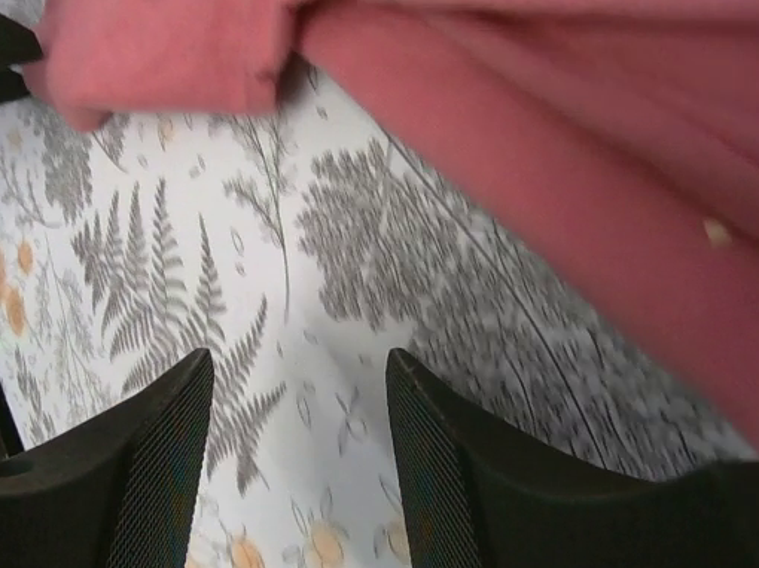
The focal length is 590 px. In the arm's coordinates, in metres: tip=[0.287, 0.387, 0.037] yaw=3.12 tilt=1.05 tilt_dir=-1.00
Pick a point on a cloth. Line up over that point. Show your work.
Cloth: pixel (582, 72)
Going straight down, the gripper lands at: (349, 351)
Gap right in the picture: about 0.065 m
Gap up in the picture: about 0.061 m
Picture right, in the arm's axes = (cos(yaw), sin(yaw)) = (cos(3.12), sin(3.12)) = (-1.000, 0.022)
Picture up, in the arm's axes = (-sin(yaw), cos(yaw)) = (-0.022, -1.000)
Move = gap right * picture right + gap up * picture up = 0.065 * (-1.000, 0.022) + 0.061 * (-0.022, -1.000) = (-0.066, -0.060) m
Target = tip + move = (0.287, 0.387) + (-0.066, -0.060) = (0.221, 0.327) m
Length of the move = sqrt((-0.066)^2 + (-0.060)^2) = 0.089 m
Lined up to begin with (within 0.02 m)? 0.089 >= 0.02, so no
